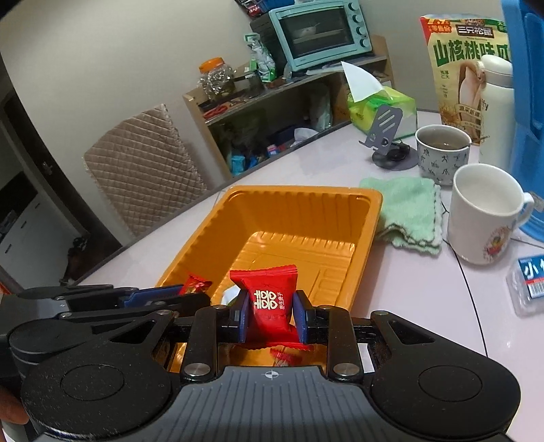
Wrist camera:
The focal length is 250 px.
Answer this for the image: the white mug at pixel (483, 211) closer to the camera than the green cloth at pixel (408, 211)? (yes/no)
Yes.
Guess how far the patterned cup at pixel (442, 153) is from the lens.
26.4 cm.
Guess how far the orange tray at pixel (204, 235) is from the lens.
31.8 cm.
In this picture, how far from the camera is the point at (419, 410)?
3.8 cm.
Let me check the distance from the patterned cup at pixel (442, 153) to the white mug at pixel (483, 211).
13.6 cm.
Seen from the camera, which is farther off, the red snack packet at pixel (270, 299) or the quilted chair at pixel (143, 170)?
The quilted chair.
Quick one: depth of the point at (184, 140)?
116.7 cm.
Distance between the point at (184, 140) and the red snack packet at pixel (270, 299) please
123.0 cm.
